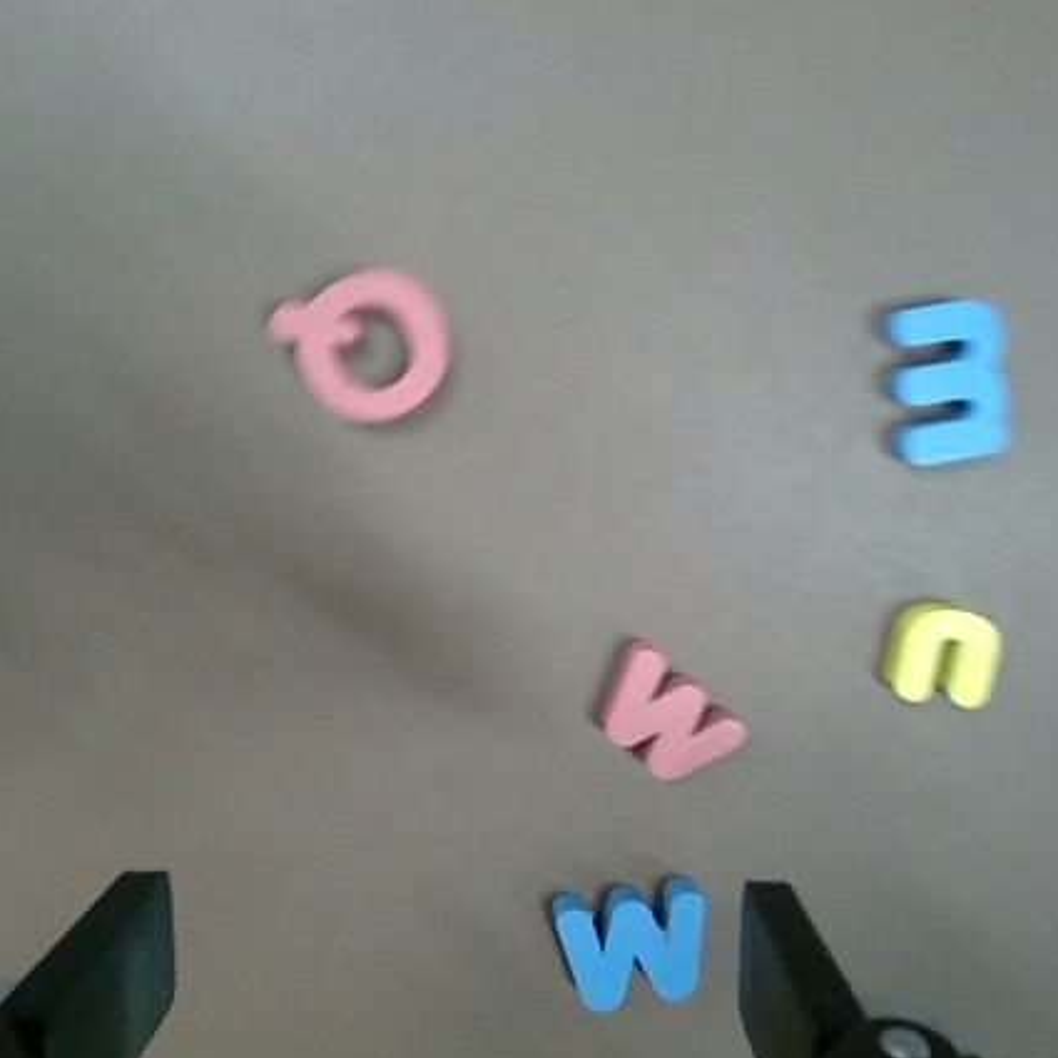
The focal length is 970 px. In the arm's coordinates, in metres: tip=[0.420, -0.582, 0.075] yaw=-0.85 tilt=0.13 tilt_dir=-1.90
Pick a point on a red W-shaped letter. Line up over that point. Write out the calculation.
Red W-shaped letter: pixel (653, 713)
Where the gripper would land: (458, 749)
Error right in the picture ≈ 0.048 m
Error up in the picture ≈ 0.010 m
Picture right, in the arm's axes = (cos(yaw), sin(yaw)) = (cos(-0.85), sin(-0.85)) = (0.660, -0.751)
Picture up, in the arm's axes = (-sin(yaw), cos(yaw)) = (0.751, 0.660)
Move = error right × picture right + error up × picture up = 0.048 × (0.660, -0.751) + 0.010 × (0.751, 0.660) = (0.039, -0.029) m
Goal = tip + move = (0.420, -0.582) + (0.039, -0.029) = (0.459, -0.611) m
Length of the move = √(0.039² + (-0.029)²) = 0.049 m
Lined up already (within 0.02 m)? 0.049 ≥ 0.02, so no
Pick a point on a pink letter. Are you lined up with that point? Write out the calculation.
Pink letter: pixel (322, 327)
Where the gripper would land: (458, 749)
Error right in the picture ≈ -0.027 m
Error up in the picture ≈ 0.103 m
Picture right, in the arm's axes = (cos(yaw), sin(yaw)) = (cos(-0.85), sin(-0.85)) = (0.660, -0.751)
Picture up, in the arm's axes = (-sin(yaw), cos(yaw)) = (0.751, 0.660)
Move = error right × picture right + error up × picture up = -0.027 × (0.660, -0.751) + 0.103 × (0.751, 0.660) = (0.060, 0.088) m
Goal = tip + move = (0.420, -0.582) + (0.060, 0.088) = (0.480, -0.494) m
Length of the move = √(0.060² + 0.088²) = 0.107 m
Lined up (within 0.02 m)? 0.107 ≥ 0.02, so no
